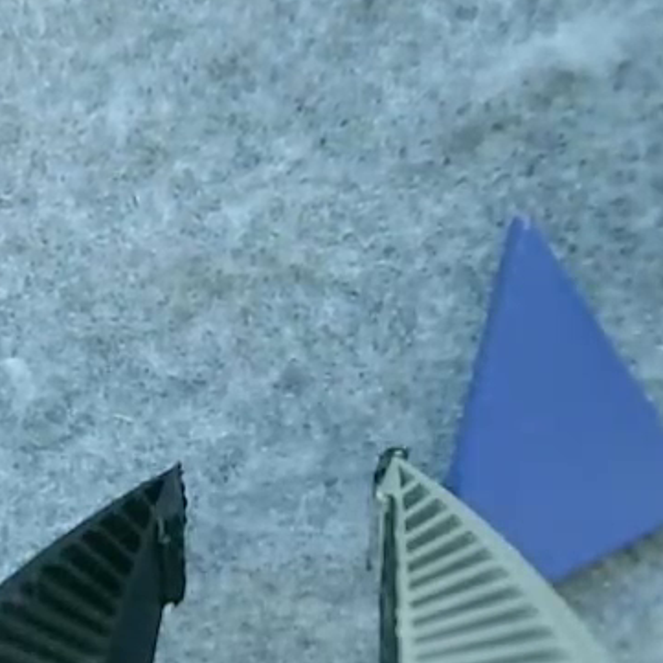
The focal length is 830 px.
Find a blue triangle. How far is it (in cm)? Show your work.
Pixel: (570, 465)
Endpoints: (451, 465), (618, 356)
Span in the image = √((618 − 451)² + (465 − 356)²) = 199 px
True span ≈ 2.6 cm
Distance from the camera = focal length × true span / span in the image = 830 × 2.6 / 199 = 10.8 cm
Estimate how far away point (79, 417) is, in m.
0.136
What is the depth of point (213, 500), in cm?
13.5
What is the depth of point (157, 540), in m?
0.115
